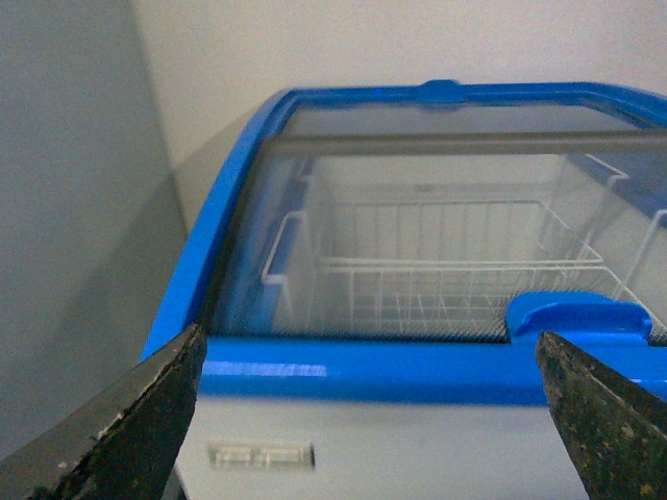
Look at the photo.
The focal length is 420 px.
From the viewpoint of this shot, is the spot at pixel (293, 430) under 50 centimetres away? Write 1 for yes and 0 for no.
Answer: 1
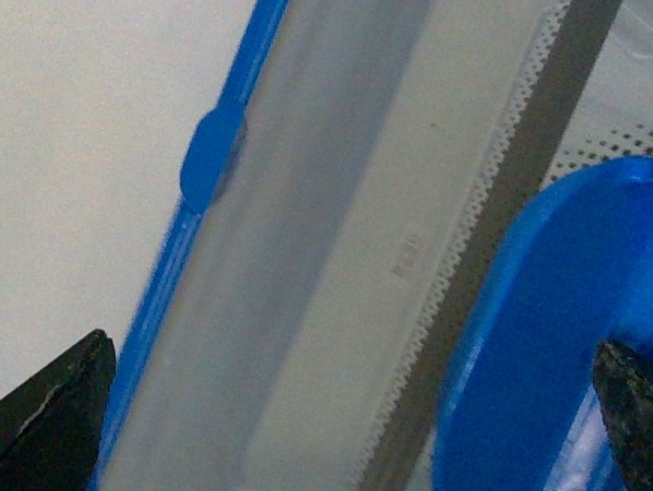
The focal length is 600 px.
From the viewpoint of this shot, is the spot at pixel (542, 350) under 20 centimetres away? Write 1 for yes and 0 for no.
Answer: 1
